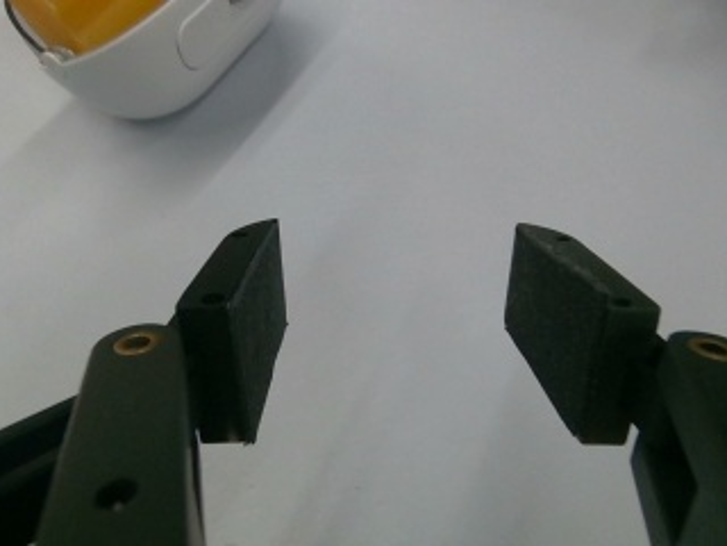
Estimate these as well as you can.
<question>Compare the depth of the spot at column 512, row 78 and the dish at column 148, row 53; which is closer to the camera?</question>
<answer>The dish at column 148, row 53</answer>
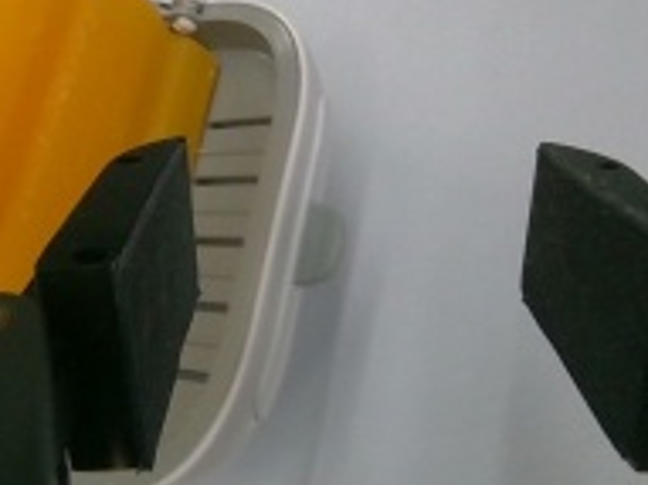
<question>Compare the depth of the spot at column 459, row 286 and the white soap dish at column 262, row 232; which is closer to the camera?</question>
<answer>The white soap dish at column 262, row 232</answer>
